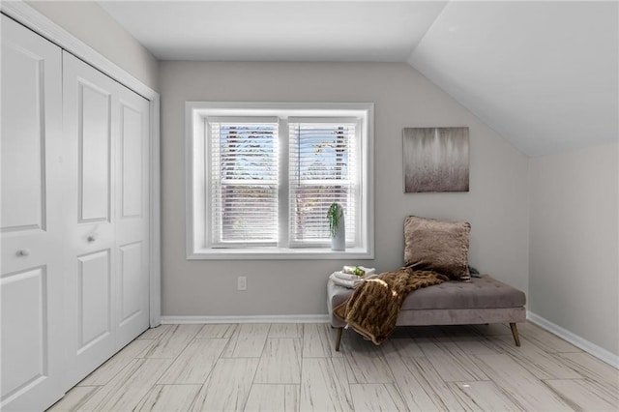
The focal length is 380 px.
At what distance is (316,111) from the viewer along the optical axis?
11.5 ft

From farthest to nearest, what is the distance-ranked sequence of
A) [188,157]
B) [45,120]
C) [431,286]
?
[188,157]
[431,286]
[45,120]

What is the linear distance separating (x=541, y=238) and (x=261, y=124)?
2.78m

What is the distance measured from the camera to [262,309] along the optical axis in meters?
3.46

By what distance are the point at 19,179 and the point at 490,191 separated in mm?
3524

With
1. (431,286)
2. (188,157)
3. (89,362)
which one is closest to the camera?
(89,362)

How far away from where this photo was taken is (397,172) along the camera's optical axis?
3.48 meters

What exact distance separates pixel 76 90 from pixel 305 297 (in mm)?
2379

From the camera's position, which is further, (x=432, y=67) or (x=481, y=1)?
(x=432, y=67)

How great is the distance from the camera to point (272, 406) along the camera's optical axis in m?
2.07

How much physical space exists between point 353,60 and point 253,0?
1.24m

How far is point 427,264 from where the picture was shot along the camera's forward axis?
10.6 ft

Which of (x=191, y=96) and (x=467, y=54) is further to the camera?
(x=191, y=96)

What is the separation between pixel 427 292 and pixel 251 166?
1984 mm

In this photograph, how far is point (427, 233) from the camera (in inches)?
128

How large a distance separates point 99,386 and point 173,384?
17.8 inches

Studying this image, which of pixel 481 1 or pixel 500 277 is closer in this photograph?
pixel 481 1

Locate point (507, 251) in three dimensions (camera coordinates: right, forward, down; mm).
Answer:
(1853, 3518, 430)

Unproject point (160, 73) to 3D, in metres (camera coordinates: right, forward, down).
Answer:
(-1.37, 3.44, -1.21)

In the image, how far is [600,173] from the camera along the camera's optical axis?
8.90 feet

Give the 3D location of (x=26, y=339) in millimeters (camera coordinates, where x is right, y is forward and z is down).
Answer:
(-1423, 1889, 674)

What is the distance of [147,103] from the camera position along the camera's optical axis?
327 centimetres

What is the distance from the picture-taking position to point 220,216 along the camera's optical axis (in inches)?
147
